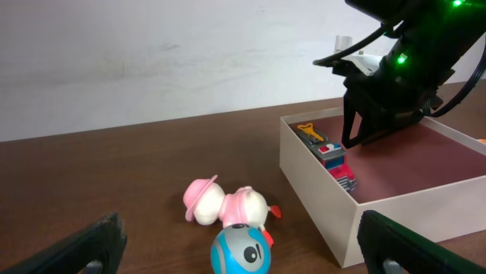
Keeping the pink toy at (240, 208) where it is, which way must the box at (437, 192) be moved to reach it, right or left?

left

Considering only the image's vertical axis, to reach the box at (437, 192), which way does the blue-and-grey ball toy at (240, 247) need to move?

up

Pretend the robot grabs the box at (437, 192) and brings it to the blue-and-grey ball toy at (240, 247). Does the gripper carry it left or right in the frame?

left

